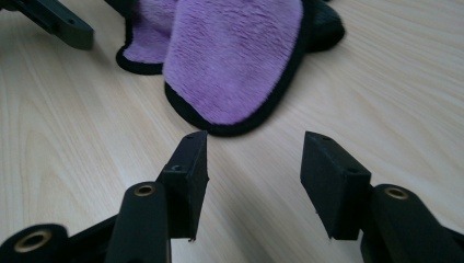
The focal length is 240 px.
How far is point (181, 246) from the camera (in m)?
0.116
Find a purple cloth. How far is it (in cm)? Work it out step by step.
Location: (234, 35)
Edge pixels: (165, 62), (287, 62)
Apparent size = 287 - 165 = 122 px
Physical size ~ 8.5 cm
Distance from the camera = focal length * physical size / apparent size = 240 * 8.5 / 122 = 16.7 cm
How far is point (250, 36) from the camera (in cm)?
16.0
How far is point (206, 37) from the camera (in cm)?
16.5
